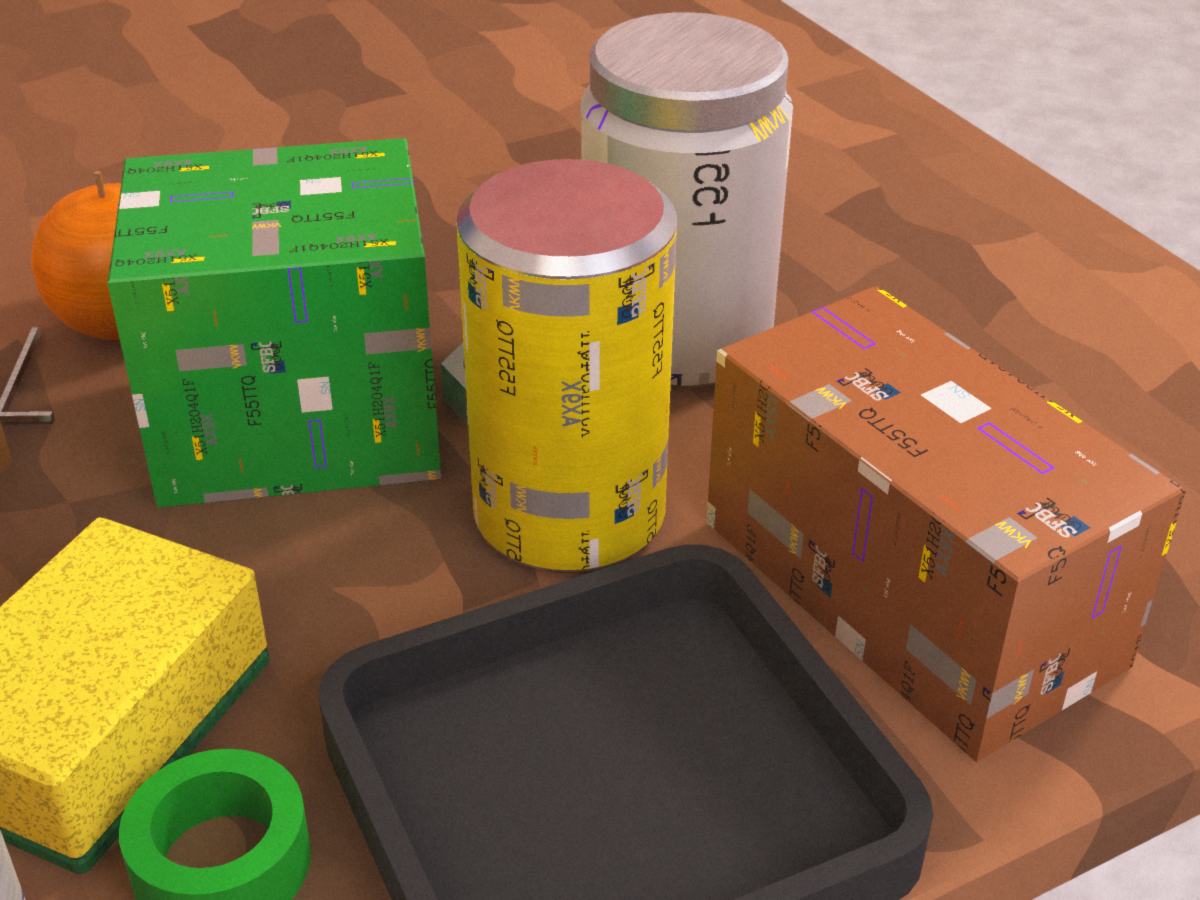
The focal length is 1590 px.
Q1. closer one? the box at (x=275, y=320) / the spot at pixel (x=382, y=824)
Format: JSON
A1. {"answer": "spot at pixel (x=382, y=824)"}

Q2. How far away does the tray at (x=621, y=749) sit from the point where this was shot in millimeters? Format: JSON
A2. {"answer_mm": 464}

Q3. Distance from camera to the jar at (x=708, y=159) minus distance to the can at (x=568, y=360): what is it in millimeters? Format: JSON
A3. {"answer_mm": 72}

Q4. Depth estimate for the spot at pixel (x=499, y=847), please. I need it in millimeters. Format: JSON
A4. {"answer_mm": 437}

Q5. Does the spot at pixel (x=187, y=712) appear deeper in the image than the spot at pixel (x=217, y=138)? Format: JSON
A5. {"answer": false}

